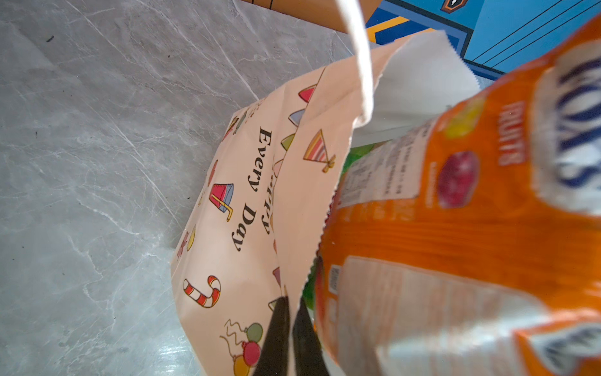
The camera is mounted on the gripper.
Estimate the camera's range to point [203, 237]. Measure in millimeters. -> ~168 millimetres
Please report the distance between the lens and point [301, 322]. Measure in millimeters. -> ~78 millimetres
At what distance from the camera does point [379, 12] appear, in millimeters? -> ~444 millimetres
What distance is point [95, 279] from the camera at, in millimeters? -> ~265 millimetres
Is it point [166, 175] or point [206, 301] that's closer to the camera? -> point [206, 301]
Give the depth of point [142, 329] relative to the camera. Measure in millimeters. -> ~274 millimetres
